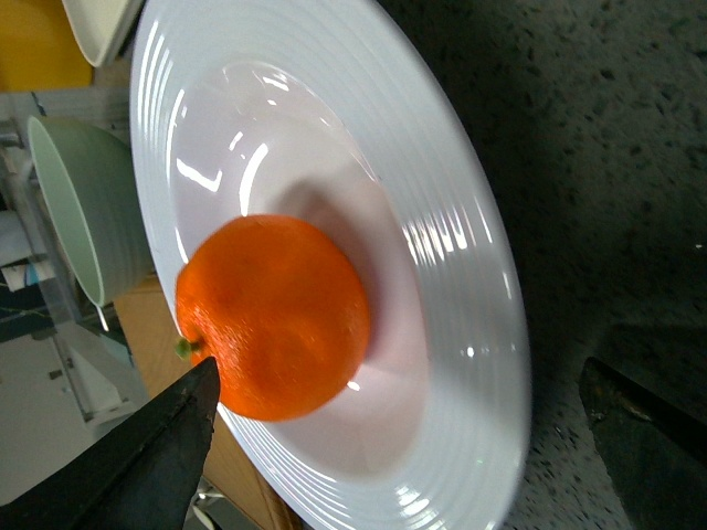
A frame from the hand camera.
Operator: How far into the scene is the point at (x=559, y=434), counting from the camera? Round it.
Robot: 5 inches
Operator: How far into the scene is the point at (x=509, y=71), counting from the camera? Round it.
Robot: 4 inches
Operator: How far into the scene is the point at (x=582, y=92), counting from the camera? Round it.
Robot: 4 inches
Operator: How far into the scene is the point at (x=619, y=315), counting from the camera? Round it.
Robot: 4 inches
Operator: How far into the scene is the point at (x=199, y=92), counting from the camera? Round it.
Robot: 7 inches
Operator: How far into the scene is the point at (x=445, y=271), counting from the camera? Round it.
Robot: 4 inches
